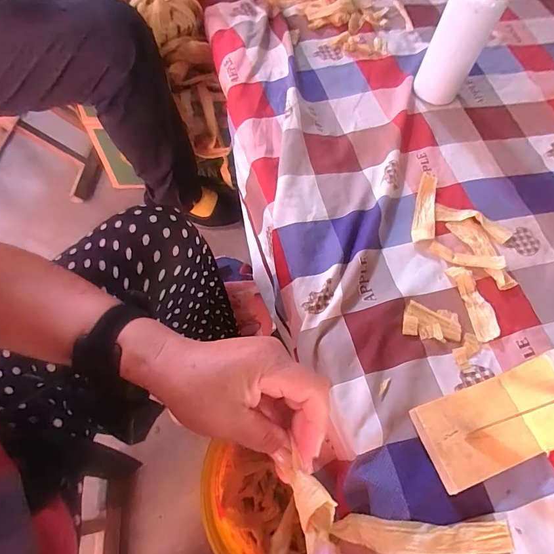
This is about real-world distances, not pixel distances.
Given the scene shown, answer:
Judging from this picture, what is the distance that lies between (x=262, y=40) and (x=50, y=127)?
24.80 inches

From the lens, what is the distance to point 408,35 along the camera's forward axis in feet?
2.257

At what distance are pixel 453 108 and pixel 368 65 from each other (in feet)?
0.523

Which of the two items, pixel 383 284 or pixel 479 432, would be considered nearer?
pixel 479 432

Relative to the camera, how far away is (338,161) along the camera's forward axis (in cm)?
54.8

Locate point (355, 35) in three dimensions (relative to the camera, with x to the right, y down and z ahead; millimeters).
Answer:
(136, -420, 657)

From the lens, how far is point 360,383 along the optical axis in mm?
391

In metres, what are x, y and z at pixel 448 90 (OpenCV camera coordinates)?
(0.270, -0.292, 0.590)

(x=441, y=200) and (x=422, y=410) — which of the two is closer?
(x=422, y=410)

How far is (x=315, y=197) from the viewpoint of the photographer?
507 mm

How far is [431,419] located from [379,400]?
5.1cm

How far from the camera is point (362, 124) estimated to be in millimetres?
584

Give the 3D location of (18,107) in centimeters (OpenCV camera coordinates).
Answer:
(-45.0, -29.5, 66.0)

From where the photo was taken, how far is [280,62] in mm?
615

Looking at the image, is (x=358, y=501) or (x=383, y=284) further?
(x=383, y=284)

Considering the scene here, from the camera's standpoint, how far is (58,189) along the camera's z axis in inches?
38.41

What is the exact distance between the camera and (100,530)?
605 mm

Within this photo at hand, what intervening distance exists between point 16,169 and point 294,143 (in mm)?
843

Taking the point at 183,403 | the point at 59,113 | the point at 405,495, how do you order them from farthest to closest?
1. the point at 59,113
2. the point at 405,495
3. the point at 183,403

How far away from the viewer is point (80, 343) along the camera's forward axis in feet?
1.189

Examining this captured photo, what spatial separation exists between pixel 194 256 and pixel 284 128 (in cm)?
26.0

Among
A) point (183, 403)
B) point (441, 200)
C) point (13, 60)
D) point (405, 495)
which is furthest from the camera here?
point (13, 60)

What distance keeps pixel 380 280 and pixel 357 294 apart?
3.7 cm
